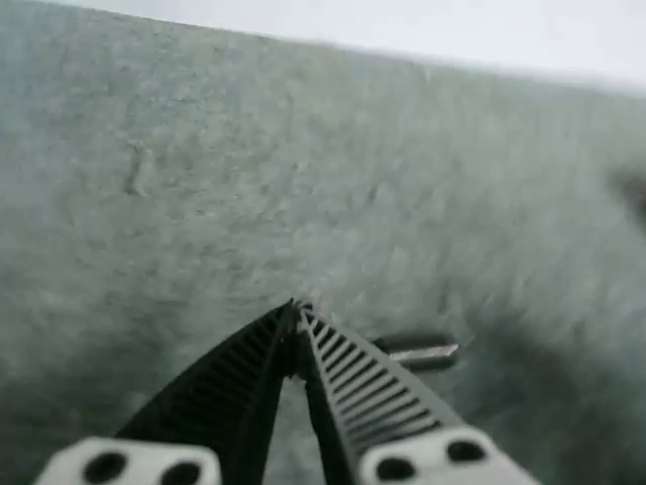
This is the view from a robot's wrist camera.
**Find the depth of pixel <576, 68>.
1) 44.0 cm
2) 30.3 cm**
1

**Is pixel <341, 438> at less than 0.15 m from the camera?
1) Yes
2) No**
1

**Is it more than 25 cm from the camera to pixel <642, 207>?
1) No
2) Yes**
2

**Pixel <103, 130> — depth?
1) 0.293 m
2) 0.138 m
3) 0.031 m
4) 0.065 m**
1

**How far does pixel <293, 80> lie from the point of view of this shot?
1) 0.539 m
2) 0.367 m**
2

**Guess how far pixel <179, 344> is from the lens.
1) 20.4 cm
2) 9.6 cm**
1

